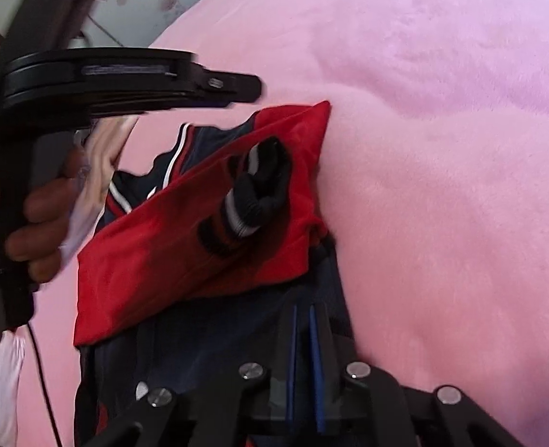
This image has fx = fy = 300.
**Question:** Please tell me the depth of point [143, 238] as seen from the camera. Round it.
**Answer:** The distance between the lens and point [143, 238] is 24 cm.

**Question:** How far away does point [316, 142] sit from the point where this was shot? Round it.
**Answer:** Judging by eye, point [316, 142] is 18 cm from the camera.

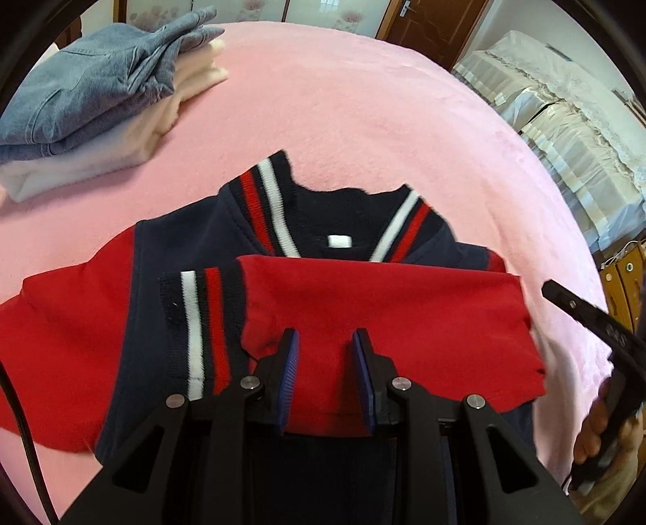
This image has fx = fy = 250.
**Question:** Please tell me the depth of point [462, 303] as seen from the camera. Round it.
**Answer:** The distance between the lens and point [462, 303] is 15 cm.

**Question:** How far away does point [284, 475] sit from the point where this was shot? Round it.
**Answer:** Judging by eye, point [284, 475] is 9 cm from the camera.

